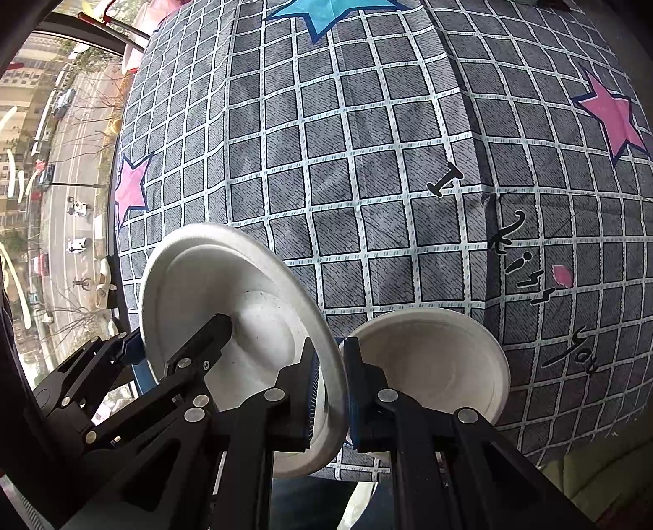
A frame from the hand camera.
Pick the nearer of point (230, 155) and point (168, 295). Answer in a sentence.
Point (168, 295) is closer.

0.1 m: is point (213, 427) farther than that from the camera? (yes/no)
no

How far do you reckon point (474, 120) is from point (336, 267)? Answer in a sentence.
I'd say 0.221 m.

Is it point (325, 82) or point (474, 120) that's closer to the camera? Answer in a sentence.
Point (474, 120) is nearer the lens.

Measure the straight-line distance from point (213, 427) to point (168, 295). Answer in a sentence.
It's about 0.129 m.

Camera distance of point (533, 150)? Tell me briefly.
Maybe 0.190 m.

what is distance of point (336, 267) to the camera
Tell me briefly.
About 0.272 m.

